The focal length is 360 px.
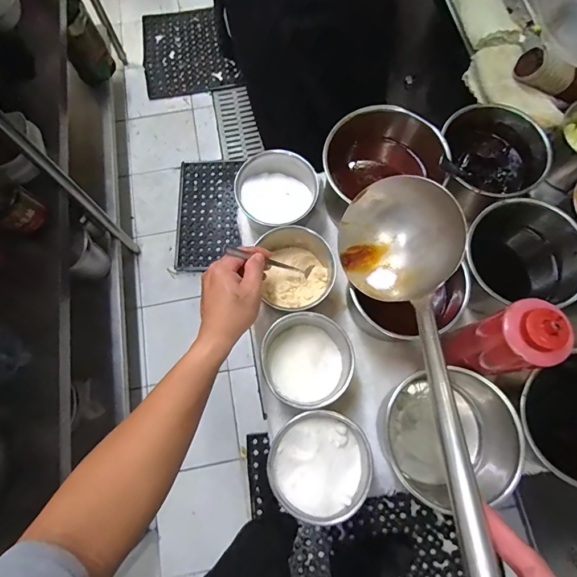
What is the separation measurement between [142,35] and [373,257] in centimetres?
163.5

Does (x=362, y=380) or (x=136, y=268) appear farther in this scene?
(x=136, y=268)

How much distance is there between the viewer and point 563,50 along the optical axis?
2.182ft

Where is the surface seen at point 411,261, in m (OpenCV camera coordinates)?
(0.144, -0.031, 0.424)

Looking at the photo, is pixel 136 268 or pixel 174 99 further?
pixel 174 99

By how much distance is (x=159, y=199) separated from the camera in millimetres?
1351

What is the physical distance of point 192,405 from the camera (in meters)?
0.385

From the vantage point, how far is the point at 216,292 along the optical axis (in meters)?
0.411

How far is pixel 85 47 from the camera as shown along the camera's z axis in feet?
3.779

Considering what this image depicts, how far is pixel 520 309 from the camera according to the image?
35.0 centimetres

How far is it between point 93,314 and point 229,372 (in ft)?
1.485

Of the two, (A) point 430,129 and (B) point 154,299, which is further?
(B) point 154,299

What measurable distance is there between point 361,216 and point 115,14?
1.634 meters

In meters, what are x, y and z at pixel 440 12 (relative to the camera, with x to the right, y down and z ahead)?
(0.328, -0.597, 0.776)

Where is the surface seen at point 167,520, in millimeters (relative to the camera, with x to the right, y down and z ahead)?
(-366, 701, 1106)

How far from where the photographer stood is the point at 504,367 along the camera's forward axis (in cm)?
40.3

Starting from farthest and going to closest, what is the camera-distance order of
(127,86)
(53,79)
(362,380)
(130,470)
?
(127,86) → (53,79) → (362,380) → (130,470)

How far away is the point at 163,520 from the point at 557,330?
1.195m

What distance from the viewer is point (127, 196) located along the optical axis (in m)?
1.371

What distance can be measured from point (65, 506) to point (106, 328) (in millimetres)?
815

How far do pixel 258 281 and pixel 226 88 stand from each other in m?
1.320

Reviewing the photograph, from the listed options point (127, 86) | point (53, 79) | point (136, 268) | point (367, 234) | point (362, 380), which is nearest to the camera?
point (367, 234)

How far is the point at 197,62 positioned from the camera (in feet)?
4.827
